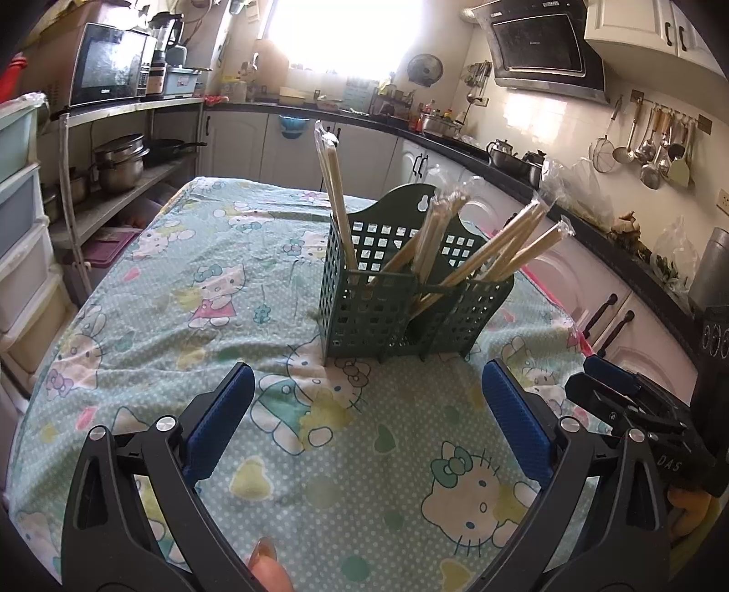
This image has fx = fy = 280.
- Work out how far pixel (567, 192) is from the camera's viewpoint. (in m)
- about 0.564 m
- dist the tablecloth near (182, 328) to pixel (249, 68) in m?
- about 1.906 m
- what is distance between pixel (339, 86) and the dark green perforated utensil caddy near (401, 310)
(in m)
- about 2.222 m
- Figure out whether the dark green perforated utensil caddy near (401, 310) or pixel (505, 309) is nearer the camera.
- the dark green perforated utensil caddy near (401, 310)
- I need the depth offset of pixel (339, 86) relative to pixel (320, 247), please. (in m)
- about 1.327 m
